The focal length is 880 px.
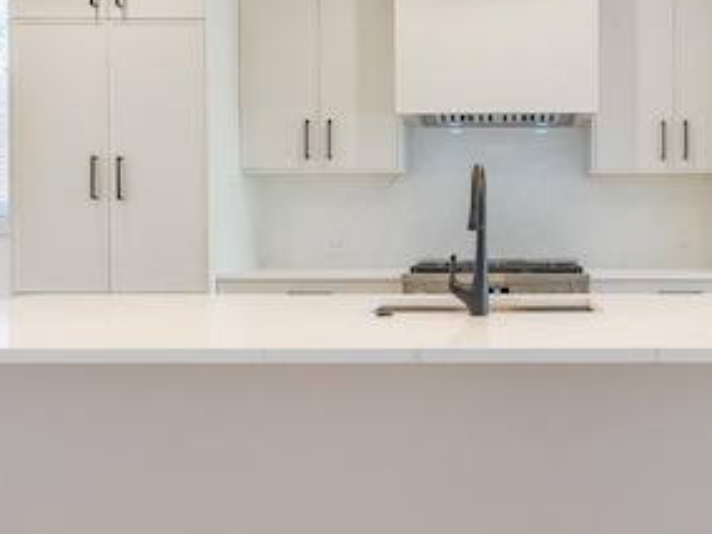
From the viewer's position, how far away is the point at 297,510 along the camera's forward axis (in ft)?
5.70

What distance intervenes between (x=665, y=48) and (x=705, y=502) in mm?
2420

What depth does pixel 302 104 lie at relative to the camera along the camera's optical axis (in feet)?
12.4

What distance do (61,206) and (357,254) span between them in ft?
4.12

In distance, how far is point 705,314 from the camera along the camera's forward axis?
1748mm

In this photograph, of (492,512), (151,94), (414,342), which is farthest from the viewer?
(151,94)

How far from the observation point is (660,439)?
1651mm

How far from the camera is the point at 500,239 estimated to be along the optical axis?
3.99m

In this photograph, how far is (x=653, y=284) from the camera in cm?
337

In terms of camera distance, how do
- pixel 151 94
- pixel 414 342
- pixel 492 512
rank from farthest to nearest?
pixel 151 94 → pixel 492 512 → pixel 414 342

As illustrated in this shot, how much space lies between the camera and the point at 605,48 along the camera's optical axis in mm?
3590

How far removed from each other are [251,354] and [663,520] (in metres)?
0.88

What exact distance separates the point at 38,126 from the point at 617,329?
8.88 ft

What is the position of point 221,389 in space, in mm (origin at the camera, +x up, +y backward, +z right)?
(-239, -1748, -253)

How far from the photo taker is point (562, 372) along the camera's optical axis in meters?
1.67

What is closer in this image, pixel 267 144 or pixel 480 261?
pixel 480 261

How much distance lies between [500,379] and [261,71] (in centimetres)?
245

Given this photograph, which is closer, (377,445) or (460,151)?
(377,445)

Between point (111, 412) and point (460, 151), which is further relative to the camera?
point (460, 151)

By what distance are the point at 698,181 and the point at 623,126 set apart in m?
0.52

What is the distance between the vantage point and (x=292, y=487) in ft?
5.70

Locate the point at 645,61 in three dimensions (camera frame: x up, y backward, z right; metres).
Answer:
(0.86, -3.56, 1.21)

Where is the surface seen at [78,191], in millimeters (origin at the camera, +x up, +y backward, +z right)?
(286, -3546, -1045)
